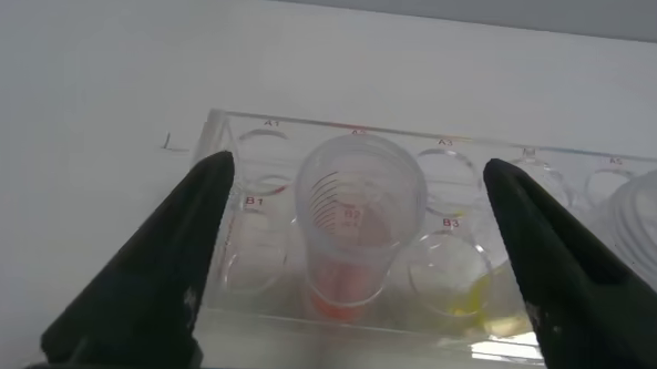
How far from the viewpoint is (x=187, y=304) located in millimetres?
86

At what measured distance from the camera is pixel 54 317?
0.177 metres

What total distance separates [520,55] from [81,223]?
328mm

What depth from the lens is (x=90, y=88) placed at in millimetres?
248

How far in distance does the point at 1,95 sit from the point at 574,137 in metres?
0.393

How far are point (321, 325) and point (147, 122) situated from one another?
6.71 inches

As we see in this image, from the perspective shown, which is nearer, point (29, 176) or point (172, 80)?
point (29, 176)

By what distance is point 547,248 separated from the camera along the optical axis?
87 millimetres

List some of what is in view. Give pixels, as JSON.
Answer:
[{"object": "clear tube rack", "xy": [254, 146]}]

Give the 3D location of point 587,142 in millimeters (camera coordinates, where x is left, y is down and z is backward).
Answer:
(-179, -29, -246)

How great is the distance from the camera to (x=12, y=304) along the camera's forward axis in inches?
7.05

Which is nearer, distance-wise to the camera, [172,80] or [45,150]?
[45,150]

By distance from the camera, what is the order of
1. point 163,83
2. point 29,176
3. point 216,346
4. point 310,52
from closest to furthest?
point 216,346 → point 29,176 → point 163,83 → point 310,52

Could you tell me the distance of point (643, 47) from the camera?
0.298 metres

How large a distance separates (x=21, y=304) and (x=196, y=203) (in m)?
0.157

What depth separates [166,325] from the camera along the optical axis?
76 millimetres

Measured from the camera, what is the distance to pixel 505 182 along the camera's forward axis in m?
0.107

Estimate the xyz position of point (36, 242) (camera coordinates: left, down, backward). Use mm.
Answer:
(160, 31, -195)
